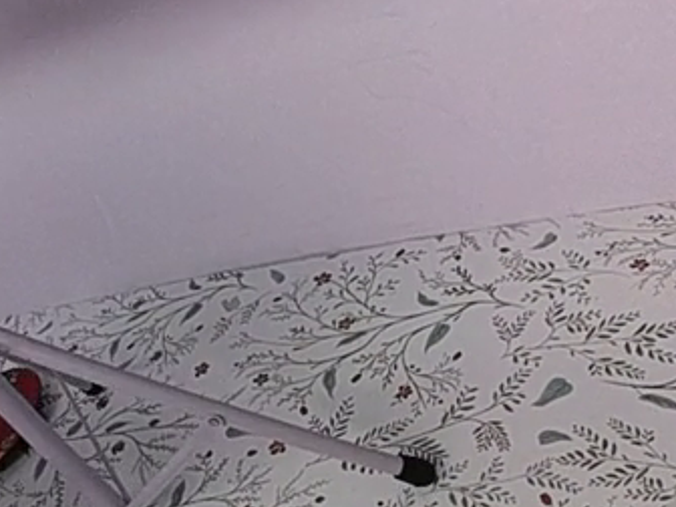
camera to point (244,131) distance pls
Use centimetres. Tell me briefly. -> Roughly 61.8 cm from the viewpoint.
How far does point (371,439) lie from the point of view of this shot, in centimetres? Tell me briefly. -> About 49.7 cm from the camera.
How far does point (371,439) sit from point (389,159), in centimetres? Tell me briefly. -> Close to 24.9 cm.
